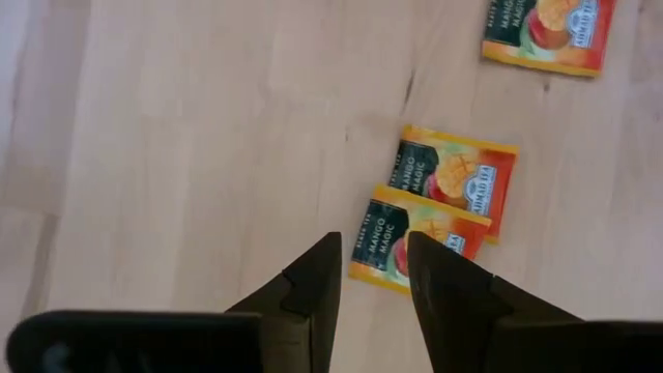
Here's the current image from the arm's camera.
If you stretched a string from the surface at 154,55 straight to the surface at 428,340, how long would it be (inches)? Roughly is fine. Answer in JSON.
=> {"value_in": 10}
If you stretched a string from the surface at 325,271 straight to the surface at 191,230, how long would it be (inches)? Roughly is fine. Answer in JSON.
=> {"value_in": 7}
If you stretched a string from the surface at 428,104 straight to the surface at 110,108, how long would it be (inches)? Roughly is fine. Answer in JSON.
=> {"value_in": 9}
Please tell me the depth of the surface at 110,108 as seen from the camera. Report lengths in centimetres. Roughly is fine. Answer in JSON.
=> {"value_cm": 23}
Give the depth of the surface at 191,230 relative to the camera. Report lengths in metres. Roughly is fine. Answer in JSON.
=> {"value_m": 0.23}
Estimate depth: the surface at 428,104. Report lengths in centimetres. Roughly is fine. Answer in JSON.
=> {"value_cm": 22}
